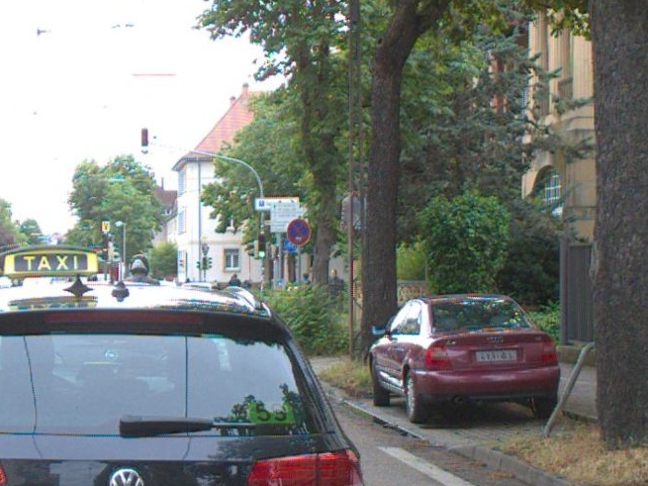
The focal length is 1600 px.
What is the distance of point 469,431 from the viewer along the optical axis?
17.7 m

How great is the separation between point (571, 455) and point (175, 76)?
46546mm

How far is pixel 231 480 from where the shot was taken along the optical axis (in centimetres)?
487

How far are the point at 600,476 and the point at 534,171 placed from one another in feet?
110

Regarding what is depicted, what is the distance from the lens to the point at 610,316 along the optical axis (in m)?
13.5

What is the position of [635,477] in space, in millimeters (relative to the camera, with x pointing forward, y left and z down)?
(12260, -2298, 1670)

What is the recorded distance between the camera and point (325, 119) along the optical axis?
32.7 metres

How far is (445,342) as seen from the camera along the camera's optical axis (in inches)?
721

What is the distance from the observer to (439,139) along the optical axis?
39591mm

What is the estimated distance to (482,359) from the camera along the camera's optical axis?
59.9 feet

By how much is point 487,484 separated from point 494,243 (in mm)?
23763

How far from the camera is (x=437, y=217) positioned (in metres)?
36.7

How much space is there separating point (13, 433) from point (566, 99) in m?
36.7

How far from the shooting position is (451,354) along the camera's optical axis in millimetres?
18281

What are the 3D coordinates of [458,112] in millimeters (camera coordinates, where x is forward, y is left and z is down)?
(40770, -3328, -3116)

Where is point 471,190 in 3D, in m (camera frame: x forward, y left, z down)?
(37.62, -3.36, -1.14)
